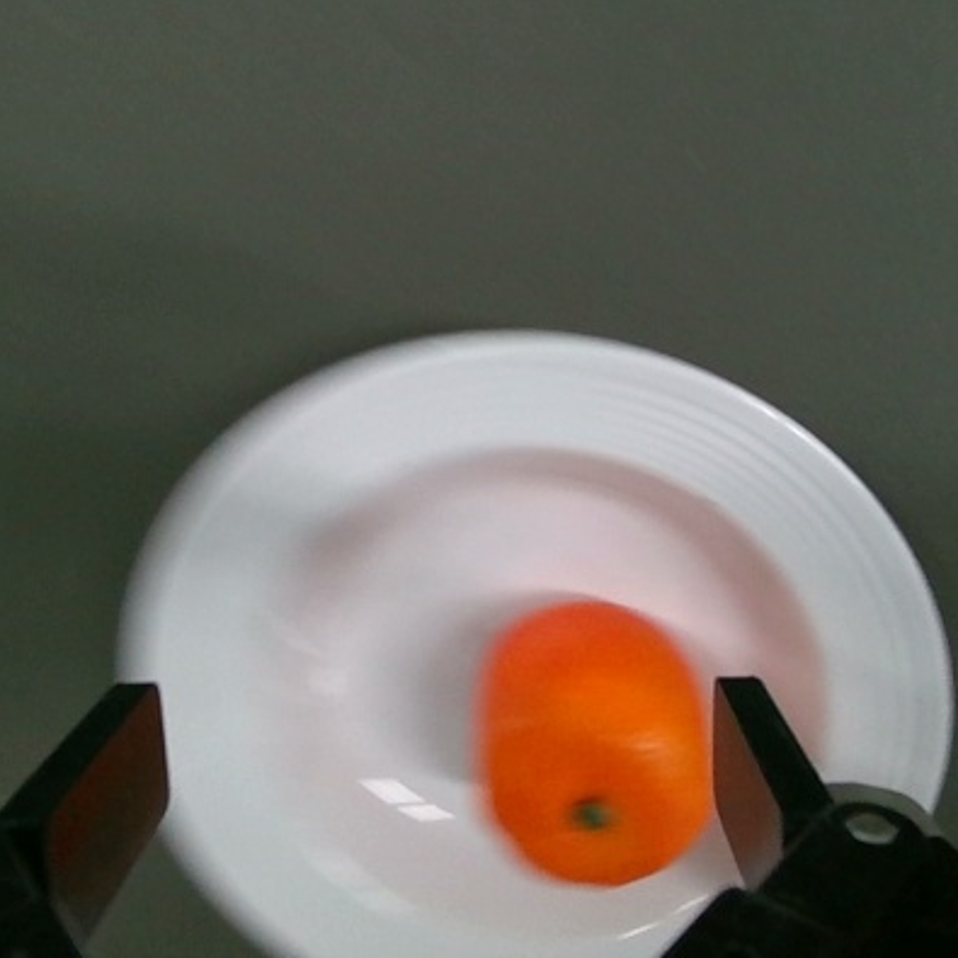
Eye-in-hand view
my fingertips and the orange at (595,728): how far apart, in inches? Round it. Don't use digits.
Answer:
three inches
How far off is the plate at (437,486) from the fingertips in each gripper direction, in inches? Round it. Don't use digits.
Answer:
zero inches left, one inch up and four inches forward
